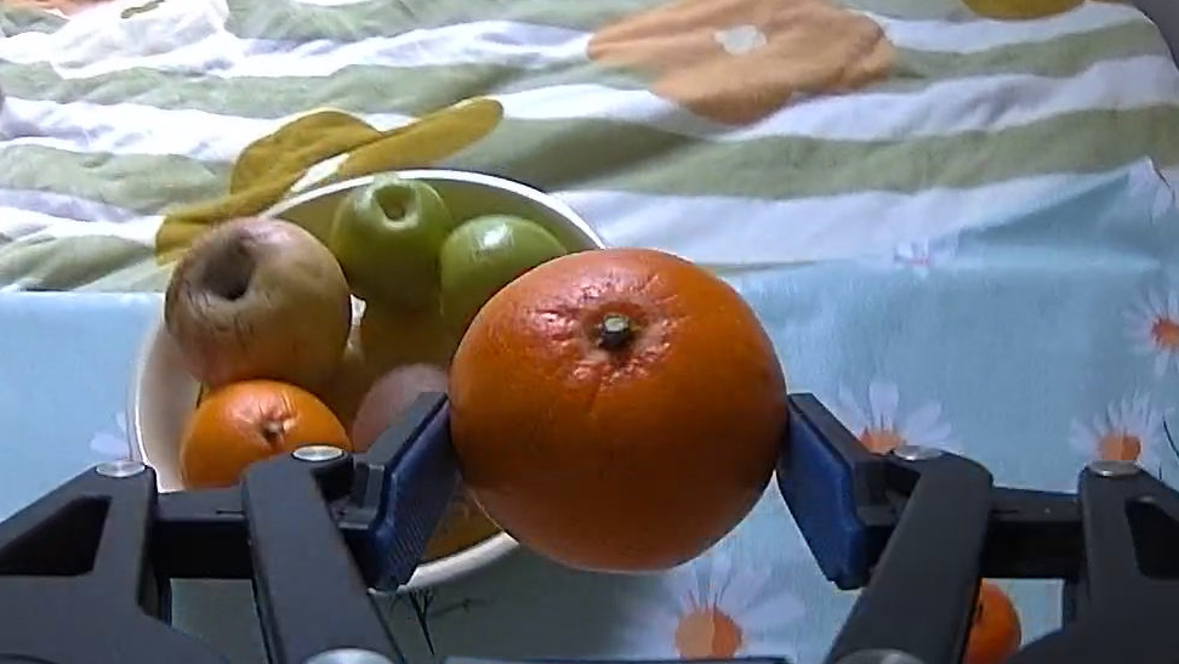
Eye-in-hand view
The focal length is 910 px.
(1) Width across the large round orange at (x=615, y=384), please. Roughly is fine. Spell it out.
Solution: Forty-seven millimetres.
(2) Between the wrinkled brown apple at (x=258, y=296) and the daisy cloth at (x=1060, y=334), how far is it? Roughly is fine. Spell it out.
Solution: Three hundred nineteen millimetres.
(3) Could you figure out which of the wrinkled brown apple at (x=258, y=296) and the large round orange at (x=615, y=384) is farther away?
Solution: The wrinkled brown apple.
